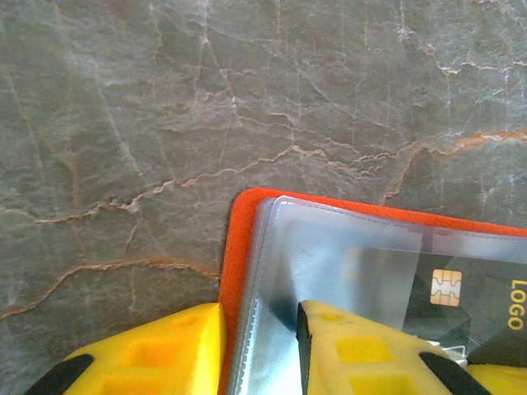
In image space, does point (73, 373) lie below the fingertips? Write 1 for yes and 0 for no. 1
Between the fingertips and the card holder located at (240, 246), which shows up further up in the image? the card holder located at (240, 246)
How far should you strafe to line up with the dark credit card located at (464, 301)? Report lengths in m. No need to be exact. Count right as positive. 0.07
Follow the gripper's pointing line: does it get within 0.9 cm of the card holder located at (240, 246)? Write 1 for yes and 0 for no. 0
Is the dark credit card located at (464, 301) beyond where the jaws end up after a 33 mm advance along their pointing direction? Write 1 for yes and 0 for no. 0
